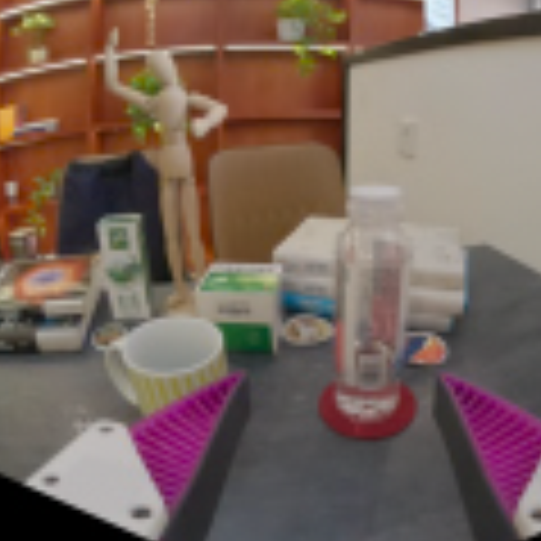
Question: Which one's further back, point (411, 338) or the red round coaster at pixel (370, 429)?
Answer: point (411, 338)

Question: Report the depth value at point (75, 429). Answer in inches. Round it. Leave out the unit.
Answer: 12

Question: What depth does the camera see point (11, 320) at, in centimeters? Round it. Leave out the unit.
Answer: 43

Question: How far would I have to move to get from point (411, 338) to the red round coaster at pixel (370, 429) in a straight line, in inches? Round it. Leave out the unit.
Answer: 6

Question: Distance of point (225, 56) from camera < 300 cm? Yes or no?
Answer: yes

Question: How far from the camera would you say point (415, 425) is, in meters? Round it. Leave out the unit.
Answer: 0.30

